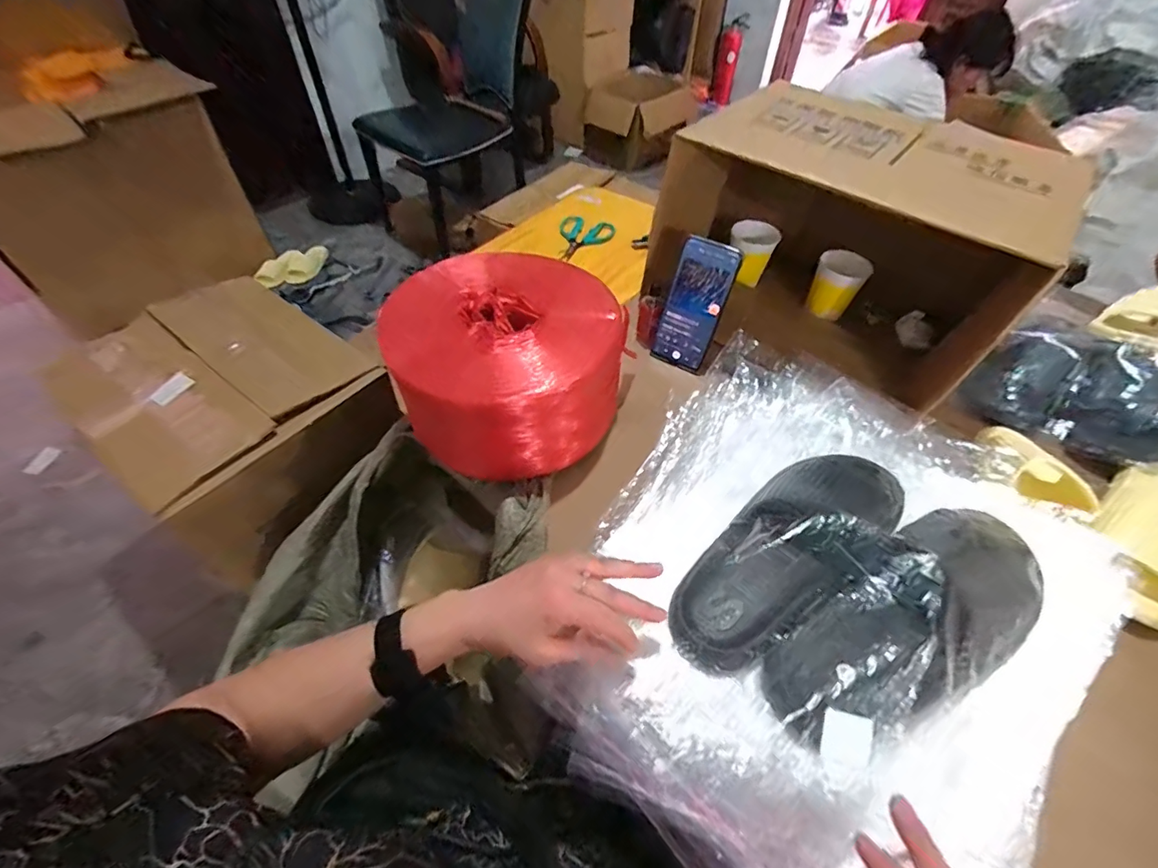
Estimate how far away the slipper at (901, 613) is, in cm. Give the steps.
Opposite edges: (775, 643), (1025, 641)
Actual span parallel to the image plane ≈ 19.1 cm
Apparent span = √((1025 − 775)² + (643 − 641)²) = 250 px
Focal length ≈ 500 px
Distance = focal length × actual span ÷ apparent span = 500 × 19.1 ÷ 250 = 38.2 cm
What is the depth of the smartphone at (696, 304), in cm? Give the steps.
Opposite edges: (716, 242), (675, 365)
Actual span parallel to the image plane ≈ 16.6 cm
Apparent span = √((716 − 675)² + (365 − 242)²) = 130 px
Distance = focal length × actual span ÷ apparent span = 500 × 16.6 ÷ 130 = 63.8 cm
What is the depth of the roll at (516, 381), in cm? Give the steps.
Opposite edges: (377, 347), (625, 347)
Actual span parallel to the image plane ≈ 28.7 cm
Apparent span = 625 − 377 = 248 px
Distance = focal length × actual span ÷ apparent span = 500 × 28.7 ÷ 248 = 57.9 cm
